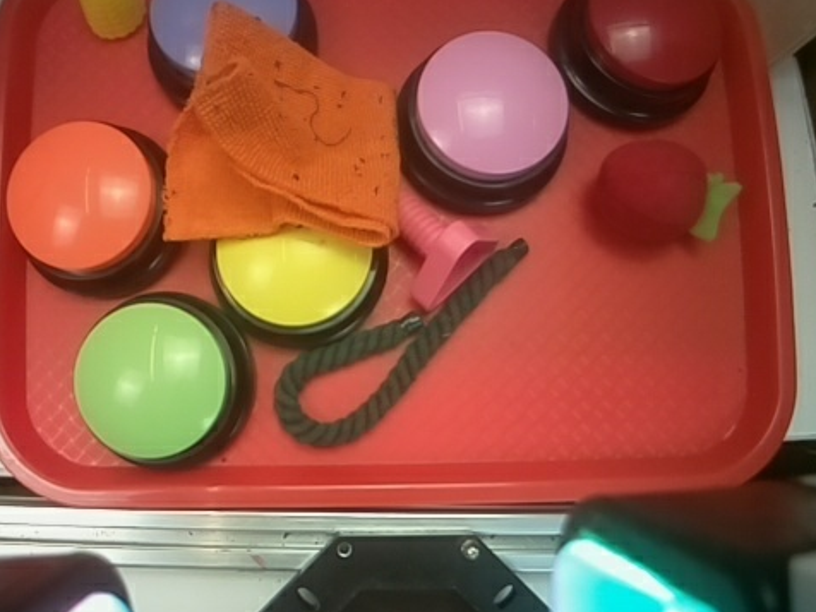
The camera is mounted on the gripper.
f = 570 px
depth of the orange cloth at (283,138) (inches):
8.7
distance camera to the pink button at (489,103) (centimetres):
25.5
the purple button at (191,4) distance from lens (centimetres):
25.6
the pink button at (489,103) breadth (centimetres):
7.3
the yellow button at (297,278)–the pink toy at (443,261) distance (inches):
2.5
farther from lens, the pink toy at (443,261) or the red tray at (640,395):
red tray
